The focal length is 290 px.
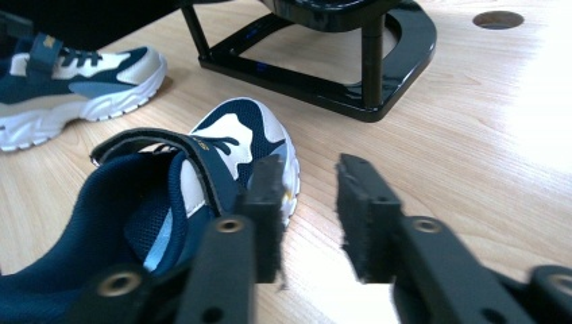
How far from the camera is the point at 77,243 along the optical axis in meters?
0.127

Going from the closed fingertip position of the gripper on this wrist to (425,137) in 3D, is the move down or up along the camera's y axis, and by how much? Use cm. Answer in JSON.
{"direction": "up", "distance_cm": 2.7}

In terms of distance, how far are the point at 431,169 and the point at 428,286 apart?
182mm

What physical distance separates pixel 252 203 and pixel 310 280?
0.120m

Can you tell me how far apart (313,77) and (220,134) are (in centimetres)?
14.8

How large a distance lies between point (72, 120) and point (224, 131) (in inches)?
11.14

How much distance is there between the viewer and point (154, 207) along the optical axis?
163mm

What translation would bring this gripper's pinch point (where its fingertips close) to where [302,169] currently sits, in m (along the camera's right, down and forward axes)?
(0.006, 0.000, 0.130)

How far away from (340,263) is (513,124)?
0.180 m

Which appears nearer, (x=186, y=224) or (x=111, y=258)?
(x=186, y=224)

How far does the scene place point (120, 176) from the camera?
0.148 meters

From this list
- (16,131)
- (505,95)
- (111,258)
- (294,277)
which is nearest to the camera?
(111,258)

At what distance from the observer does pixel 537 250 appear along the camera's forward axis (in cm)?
16.6

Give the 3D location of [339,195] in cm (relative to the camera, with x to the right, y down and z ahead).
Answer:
(1.8, 1.1, 9.8)

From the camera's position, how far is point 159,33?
1.729 feet

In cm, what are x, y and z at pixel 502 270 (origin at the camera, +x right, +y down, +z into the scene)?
(12.1, 6.1, 16.2)

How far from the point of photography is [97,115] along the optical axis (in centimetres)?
35.1

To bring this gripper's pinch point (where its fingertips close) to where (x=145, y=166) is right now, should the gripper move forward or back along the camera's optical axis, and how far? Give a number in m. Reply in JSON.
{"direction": "forward", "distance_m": 0.044}

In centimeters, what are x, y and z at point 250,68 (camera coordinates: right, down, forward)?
(-4.2, -11.2, 35.1)

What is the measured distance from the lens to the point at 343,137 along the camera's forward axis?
25.9cm

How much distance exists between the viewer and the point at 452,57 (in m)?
0.307

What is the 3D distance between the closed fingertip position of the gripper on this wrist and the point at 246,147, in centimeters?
9.1

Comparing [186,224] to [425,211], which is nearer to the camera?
[186,224]

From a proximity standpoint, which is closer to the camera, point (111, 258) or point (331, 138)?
point (111, 258)

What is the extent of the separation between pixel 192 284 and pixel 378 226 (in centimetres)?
4.7

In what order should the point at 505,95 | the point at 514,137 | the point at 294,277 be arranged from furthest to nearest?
1. the point at 505,95
2. the point at 514,137
3. the point at 294,277

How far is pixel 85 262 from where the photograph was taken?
0.414ft
